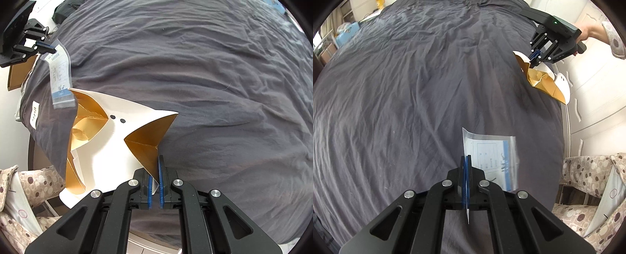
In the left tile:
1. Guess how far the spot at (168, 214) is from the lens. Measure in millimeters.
about 145 mm
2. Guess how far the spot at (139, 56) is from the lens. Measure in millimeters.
about 162 mm
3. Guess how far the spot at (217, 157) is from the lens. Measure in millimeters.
about 134 mm
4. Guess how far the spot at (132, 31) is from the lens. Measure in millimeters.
about 176 mm
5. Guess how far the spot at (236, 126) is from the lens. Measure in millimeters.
about 132 mm
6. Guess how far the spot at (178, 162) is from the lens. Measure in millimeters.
about 150 mm
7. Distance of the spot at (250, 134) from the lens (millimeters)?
about 127 mm
